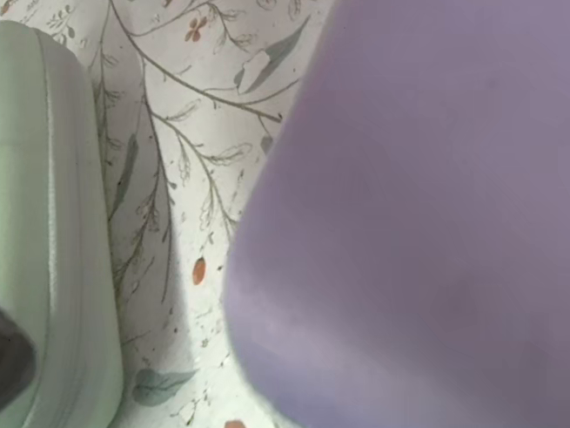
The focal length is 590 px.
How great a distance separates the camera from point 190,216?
20.4 cm

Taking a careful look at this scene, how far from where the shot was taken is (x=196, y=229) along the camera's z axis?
200 mm

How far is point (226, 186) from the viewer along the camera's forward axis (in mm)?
198

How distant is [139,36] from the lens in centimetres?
27.1

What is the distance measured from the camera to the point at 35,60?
9.49 inches

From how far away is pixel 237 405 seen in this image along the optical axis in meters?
0.164

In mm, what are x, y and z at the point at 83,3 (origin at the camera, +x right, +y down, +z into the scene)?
(-105, -105, 321)

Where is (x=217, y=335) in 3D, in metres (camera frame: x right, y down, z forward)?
(-0.018, 0.033, 0.177)

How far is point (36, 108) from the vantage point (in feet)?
0.737

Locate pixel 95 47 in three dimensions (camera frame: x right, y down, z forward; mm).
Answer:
(-90, -76, 293)

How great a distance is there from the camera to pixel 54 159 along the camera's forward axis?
0.211 meters

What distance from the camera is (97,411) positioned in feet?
0.585
